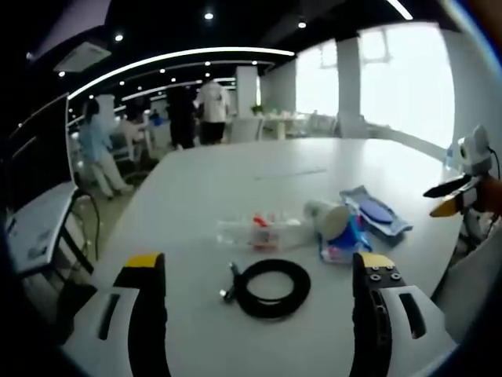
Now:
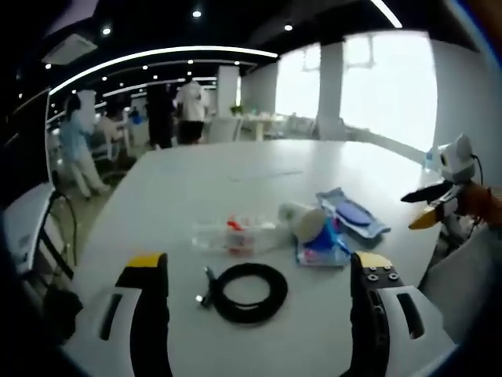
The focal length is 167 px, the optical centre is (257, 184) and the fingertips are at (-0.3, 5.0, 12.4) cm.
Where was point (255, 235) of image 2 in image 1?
[279, 232]
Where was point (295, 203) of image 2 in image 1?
[320, 201]
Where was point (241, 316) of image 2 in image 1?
[263, 311]
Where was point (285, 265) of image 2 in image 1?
[309, 262]
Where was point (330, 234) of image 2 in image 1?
[354, 232]
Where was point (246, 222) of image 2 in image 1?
[272, 218]
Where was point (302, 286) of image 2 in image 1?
[325, 282]
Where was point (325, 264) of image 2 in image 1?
[348, 261]
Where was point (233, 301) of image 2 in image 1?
[256, 297]
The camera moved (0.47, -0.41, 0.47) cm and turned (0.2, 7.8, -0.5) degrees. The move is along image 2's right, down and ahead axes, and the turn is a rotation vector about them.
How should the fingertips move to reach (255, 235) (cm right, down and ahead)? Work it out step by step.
In image 1: (279, 232)
Lens distortion: small
Corrected for the turn = (279, 232) rotated by (-0.2, -7.8, 0.5) degrees = (256, 232)
Parallax in y = 232 - 235 = -3 px, too small to triangulate
Depth by eye ≈ 27.0 cm
Right of the camera ≈ -0.4 cm
Down from the camera ≈ 8.6 cm
Offset = (right, down, depth) - fingertips = (-0.4, 8.6, 27.0) - (-0.3, 5.0, 12.4) = (-0.1, 3.6, 14.6) cm
If I closed now, would that point be between the fingertips? no
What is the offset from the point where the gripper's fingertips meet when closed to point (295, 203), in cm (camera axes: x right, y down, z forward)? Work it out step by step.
In image 1: (320, 201)
Lens distortion: small
Corrected for the turn = (320, 201) rotated by (-0.2, -7.8, 0.5) degrees = (295, 201)
Parallax in y = 201 - 203 = -2 px, too small to triangulate
Depth by eye ≈ 33.0 cm
Right of the camera ≈ 7.6 cm
Down from the camera ≈ 4.0 cm
Offset = (right, down, depth) - fingertips = (7.6, 4.0, 33.0) - (-0.3, 5.0, 12.4) = (7.9, -1.0, 20.6) cm
If I closed now, would that point be between the fingertips? no
